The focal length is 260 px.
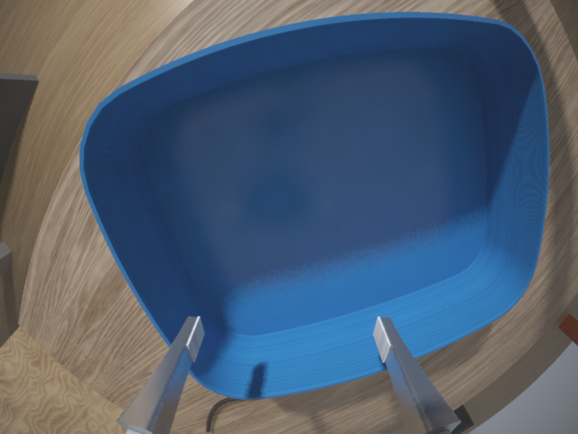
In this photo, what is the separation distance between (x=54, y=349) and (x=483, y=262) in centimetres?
52.9

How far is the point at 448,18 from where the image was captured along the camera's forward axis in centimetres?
7.9

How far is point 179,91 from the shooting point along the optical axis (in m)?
0.12

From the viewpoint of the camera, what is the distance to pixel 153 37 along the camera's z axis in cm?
68.7

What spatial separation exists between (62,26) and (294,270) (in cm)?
136.0

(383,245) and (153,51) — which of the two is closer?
(153,51)

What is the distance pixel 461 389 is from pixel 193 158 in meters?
0.49

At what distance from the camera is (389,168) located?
168 mm

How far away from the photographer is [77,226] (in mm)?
172

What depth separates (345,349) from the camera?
174mm

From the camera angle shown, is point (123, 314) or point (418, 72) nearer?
point (418, 72)

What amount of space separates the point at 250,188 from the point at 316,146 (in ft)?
0.17

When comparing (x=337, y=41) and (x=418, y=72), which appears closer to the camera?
(x=337, y=41)

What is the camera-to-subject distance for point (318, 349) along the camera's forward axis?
0.594ft

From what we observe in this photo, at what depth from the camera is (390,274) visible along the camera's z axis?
0.649ft

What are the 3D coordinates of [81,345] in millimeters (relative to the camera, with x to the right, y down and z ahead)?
(-255, 158, 221)

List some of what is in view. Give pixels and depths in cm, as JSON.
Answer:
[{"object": "bin", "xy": [325, 192], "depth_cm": 17.2}]

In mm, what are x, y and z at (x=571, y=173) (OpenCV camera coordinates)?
(346, -54, 180)
